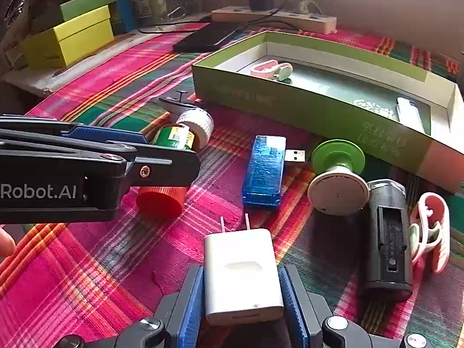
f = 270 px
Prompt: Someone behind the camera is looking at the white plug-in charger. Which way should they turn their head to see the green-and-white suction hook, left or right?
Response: right

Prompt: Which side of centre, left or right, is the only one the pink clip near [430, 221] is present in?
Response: right

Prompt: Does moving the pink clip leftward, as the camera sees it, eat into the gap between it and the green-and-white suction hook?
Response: yes

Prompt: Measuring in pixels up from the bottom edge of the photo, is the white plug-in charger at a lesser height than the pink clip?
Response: yes

